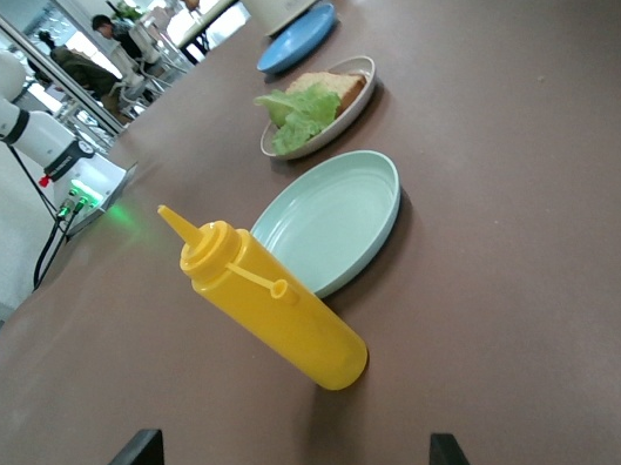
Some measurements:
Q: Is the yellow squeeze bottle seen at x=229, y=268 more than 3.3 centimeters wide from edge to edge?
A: Yep.
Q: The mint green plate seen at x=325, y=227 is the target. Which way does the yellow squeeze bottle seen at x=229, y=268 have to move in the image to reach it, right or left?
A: right
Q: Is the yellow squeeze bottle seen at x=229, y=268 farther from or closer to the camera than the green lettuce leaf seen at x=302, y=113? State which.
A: closer
